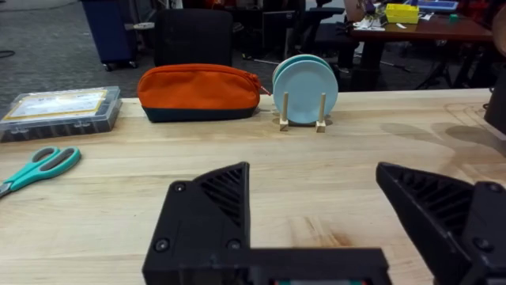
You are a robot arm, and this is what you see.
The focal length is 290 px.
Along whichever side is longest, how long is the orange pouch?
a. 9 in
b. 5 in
a
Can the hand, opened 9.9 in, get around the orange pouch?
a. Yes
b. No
a
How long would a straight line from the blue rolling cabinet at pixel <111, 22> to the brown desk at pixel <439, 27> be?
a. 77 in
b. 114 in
b
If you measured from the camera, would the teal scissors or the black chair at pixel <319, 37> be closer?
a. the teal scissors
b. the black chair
a
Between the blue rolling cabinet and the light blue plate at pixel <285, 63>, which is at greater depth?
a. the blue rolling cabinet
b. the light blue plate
a
